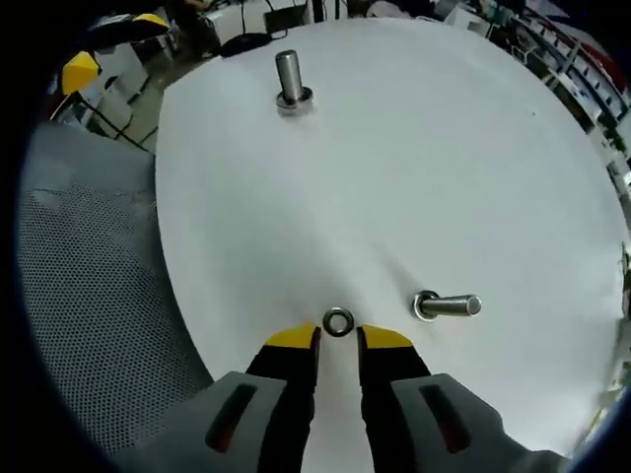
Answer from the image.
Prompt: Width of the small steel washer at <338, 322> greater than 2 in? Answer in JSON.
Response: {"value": false}

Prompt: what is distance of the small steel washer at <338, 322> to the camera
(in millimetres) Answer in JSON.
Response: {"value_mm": 125}

